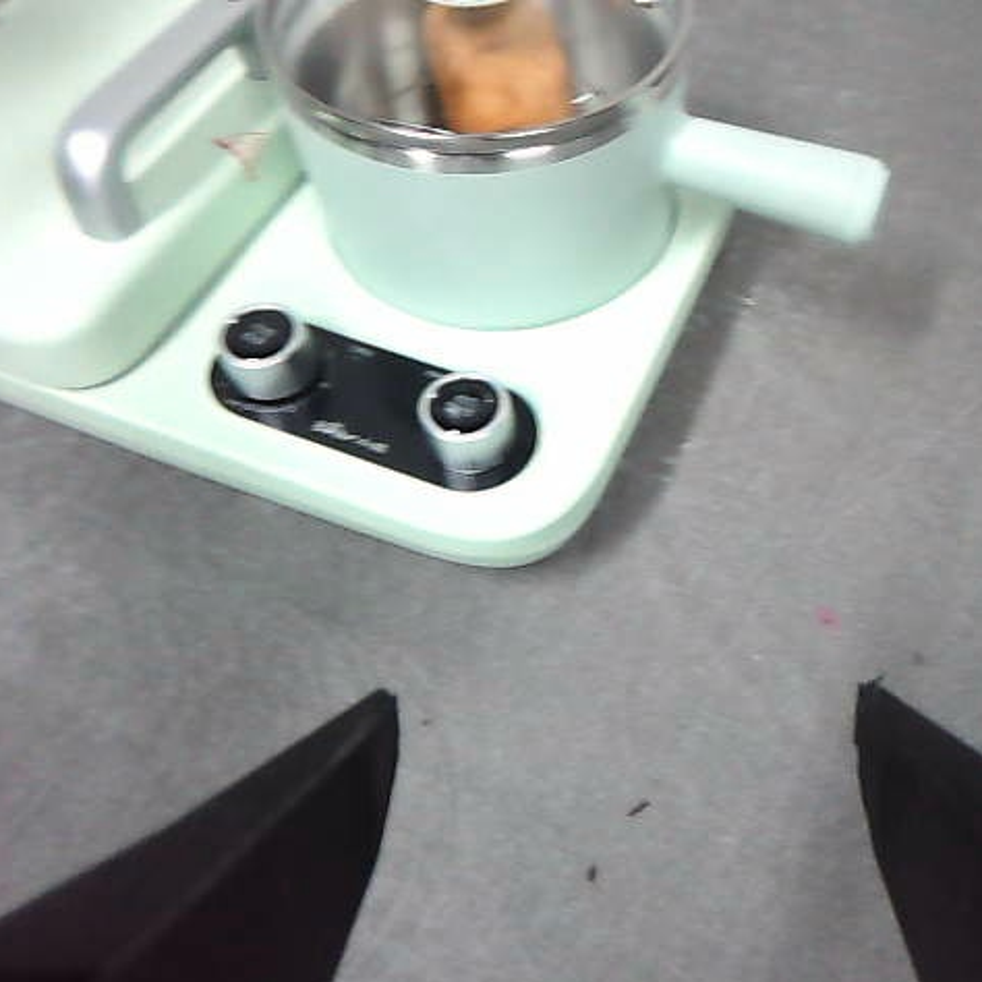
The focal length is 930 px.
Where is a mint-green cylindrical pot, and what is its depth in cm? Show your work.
Location: (510, 228)
Edge pixels: (305, 164), (881, 164)
Apparent span = 881 − 305 = 576 px
True span ≈ 21.2 cm
Distance from the camera = focal length × true span ÷ apparent span = 930 × 21.2 ÷ 576 = 34.2 cm
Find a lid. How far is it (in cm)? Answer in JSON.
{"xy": [59, 305], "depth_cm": 34.1}
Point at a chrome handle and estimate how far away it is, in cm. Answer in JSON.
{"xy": [96, 135], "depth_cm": 33.6}
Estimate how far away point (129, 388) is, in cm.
36.0
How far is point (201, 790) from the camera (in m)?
0.334
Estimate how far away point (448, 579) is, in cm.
38.1
